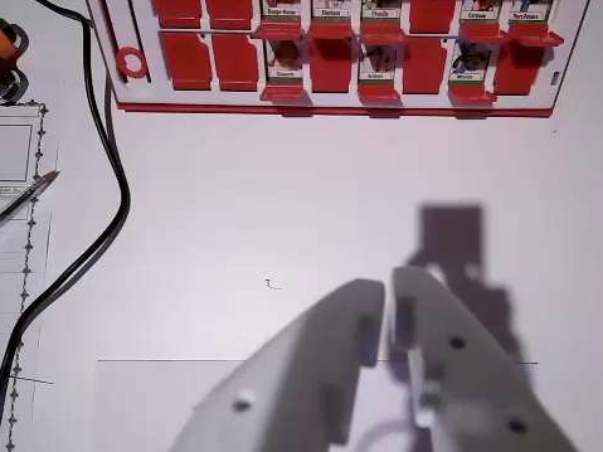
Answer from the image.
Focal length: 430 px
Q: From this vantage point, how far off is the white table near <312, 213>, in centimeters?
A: I'd estimate 31.5 centimeters.
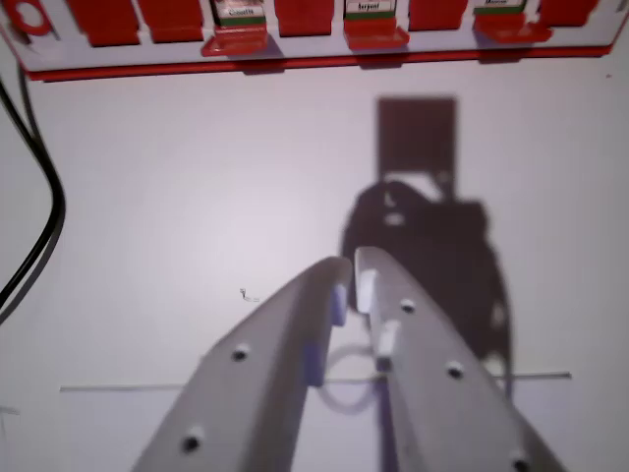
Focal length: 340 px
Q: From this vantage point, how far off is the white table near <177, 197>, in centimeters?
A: I'd estimate 19.5 centimeters.
